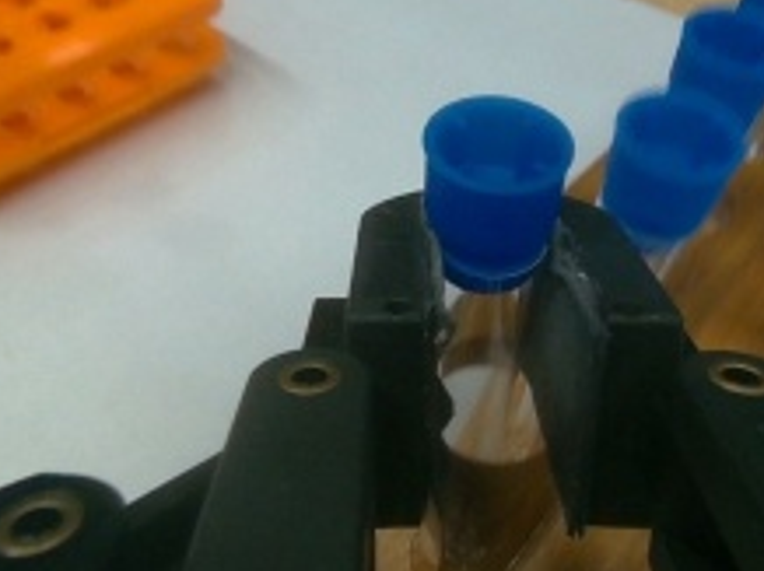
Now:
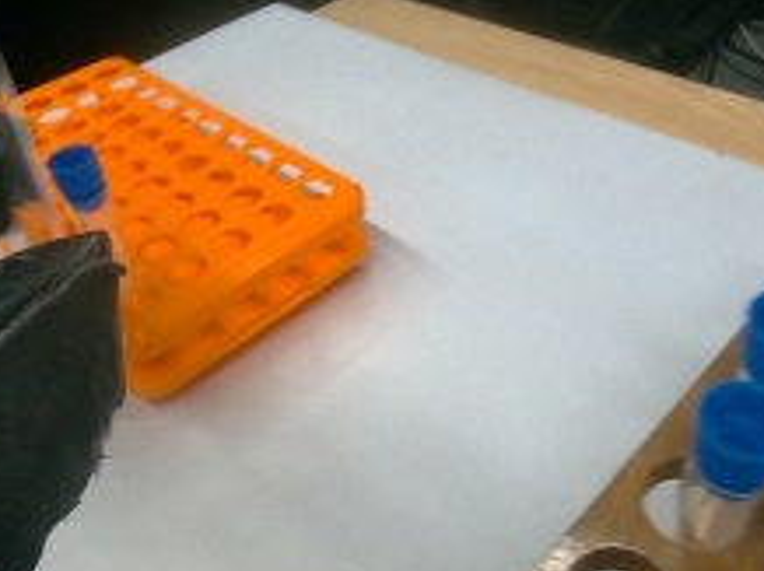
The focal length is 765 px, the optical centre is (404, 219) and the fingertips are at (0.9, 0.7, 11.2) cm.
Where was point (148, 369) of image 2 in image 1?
out of view
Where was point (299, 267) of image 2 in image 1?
[133, 66]
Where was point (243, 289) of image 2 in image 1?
[58, 78]
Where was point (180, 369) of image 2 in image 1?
out of view
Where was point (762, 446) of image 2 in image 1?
[704, 162]
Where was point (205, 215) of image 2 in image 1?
out of view
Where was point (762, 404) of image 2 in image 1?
[700, 119]
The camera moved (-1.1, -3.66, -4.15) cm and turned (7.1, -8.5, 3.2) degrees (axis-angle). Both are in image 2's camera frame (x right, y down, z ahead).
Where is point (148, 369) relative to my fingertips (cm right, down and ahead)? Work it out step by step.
Same point in image 1: out of view, so can't triangulate
Depth by eye ≈ 29.6 cm
Right of the camera = (x − centre x) × depth ÷ focal length = (148 − 404) × 29.6 ÷ 765 = -9.9 cm
Down from the camera = (y − centre y) × depth ÷ focal length = (369 − 219) × 29.6 ÷ 765 = 5.8 cm
From the fingertips = (right, down, depth) − fingertips = (-9.9, 5.8, 29.6) − (0.9, 0.7, 11.2) = (-10.8, 5.1, 18.4) cm
If I closed now, would that point be between the fingertips? no
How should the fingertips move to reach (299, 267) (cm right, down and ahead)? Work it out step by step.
Same point in image 1: (133, 66)
Lens distortion: small
Corrected for the turn = (133, 66) rotated by (-7.1, 8.5, -3.2) degrees = (253, 178)
Parallax in y = 178 − 267 = -89 px
Pixels from centre = 178 − 219 = -41 px
Depth = (focal length × move down − pixels from centre × move ahead) ÷ parallax = (765 × (-3.66) − (-41) × (-4.15)) ÷ (-89) = (-2799.9 − 170.15) ÷ (-89) = -2970.05 ÷ (-89) = 33.4 cm
Right of the camera = (x − centre x) × depth ÷ focal length = (299 − 404) × 33.4 ÷ 765 = -4.6 cm
Down from the camera = (y − centre y) × depth ÷ focal length = (267 − 219) × 33.4 ÷ 765 = 2.1 cm
From the fingertips = (right, down, depth) − fingertips = (-4.6, 2.1, 33.4) − (0.9, 0.7, 11.2) = (-5.5, 1.4, 22.2) cm
If I closed now, would that point be between the fingertips? no
